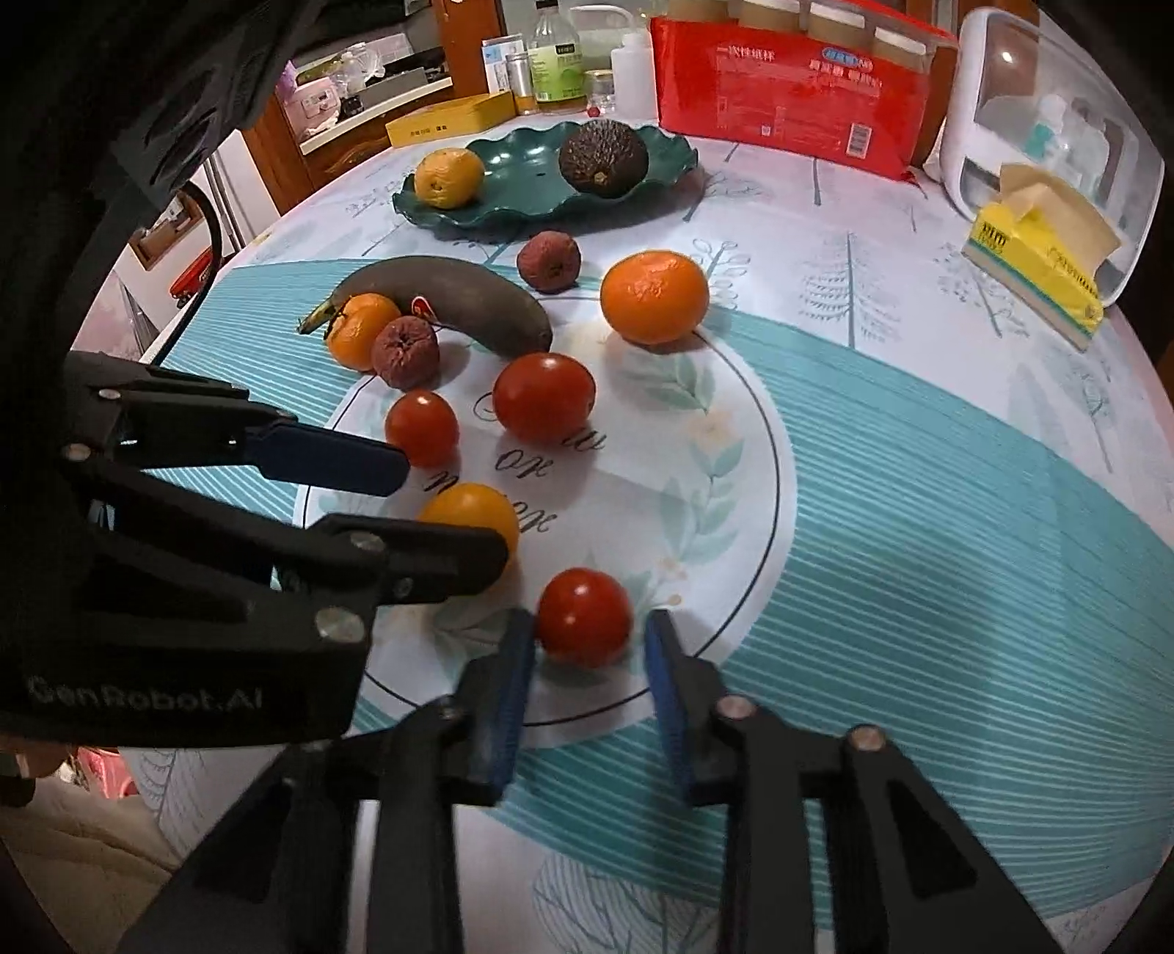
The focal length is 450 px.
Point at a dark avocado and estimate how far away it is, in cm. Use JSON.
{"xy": [603, 158], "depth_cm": 21.2}
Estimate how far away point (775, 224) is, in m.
0.24
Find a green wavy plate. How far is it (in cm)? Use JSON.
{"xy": [513, 197], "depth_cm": 27.2}
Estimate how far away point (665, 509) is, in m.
0.15
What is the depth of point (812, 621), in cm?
12.4
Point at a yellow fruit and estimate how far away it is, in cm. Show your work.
Pixel: (469, 513)
Edge pixels: (438, 493), (518, 541)
Size in pixels = sqrt((518 - 438)^2 + (541 - 493)^2) = 93 px
True size ≈ 2.8 cm
Depth = focal length * true size / size in pixels = 450 * 2.8 / 93 = 13.5 cm
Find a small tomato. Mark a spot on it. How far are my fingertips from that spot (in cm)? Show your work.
Where the fingertips would meet: pixel (592, 629), depth ≈ 12.9 cm
Small tomato: pixel (585, 616), depth ≈ 10.7 cm
Forward = object depth - fingertip depth = 10.7 - 12.9 = -2.2 cm
Right of the fingertips ≈ -0.2 cm
Down from the fingertips ≈ -0.9 cm
Straight-line distance = sqrt(forward^2 + right^2 + down^2) = sqrt((-2.2)^2 + (-0.2)^2 + (-0.9)^2) = 2.4 cm
